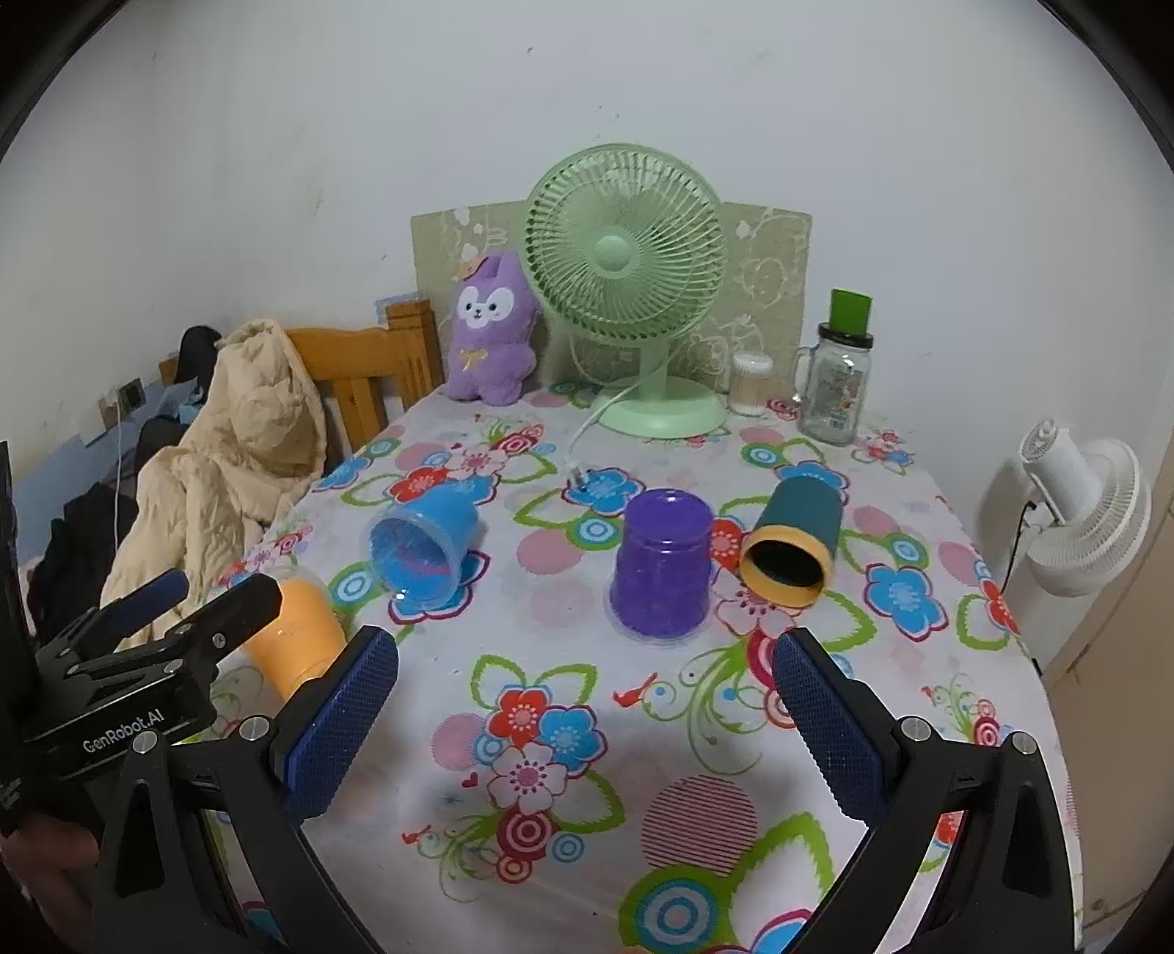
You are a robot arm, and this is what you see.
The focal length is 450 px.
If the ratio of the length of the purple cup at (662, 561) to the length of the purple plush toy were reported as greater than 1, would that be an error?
yes
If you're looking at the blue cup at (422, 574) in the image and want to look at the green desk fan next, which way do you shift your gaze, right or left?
right
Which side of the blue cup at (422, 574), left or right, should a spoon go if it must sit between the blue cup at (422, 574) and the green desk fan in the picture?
right
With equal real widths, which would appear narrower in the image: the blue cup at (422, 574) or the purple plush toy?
the purple plush toy
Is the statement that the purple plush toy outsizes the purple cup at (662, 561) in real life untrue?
no
